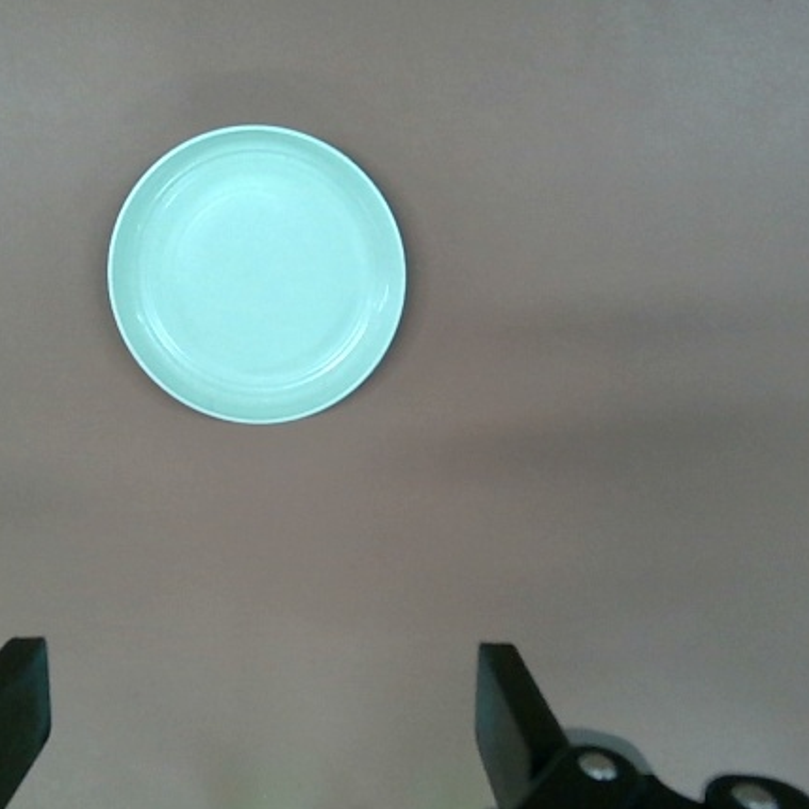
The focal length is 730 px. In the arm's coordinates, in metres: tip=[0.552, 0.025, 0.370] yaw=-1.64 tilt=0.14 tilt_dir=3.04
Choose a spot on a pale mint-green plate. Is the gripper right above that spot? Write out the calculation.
Pale mint-green plate: at (257, 259)
Spot straight below the gripper: (299, 345)
Offset right in the image ≈ -0.028 m
Offset up in the image ≈ 0.061 m
Image right, in the arm's axes = (cos(yaw), sin(yaw)) = (cos(-1.64), sin(-1.64)) = (-0.069, -0.998)
Image up, in the arm's axes = (-sin(yaw), cos(yaw)) = (0.998, -0.069)
Move = offset right · image right + offset up · image up = -0.028 · (-0.069, -0.998) + 0.061 · (0.998, -0.069) = (0.063, 0.024) m
New position = tip + move = (0.552, 0.025) + (0.063, 0.024) = (0.615, 0.049) m
Distance to move = √(0.063² + 0.024²) = 0.067 m
Lined up (within 0.02 m)? 0.067 ≥ 0.02, so no
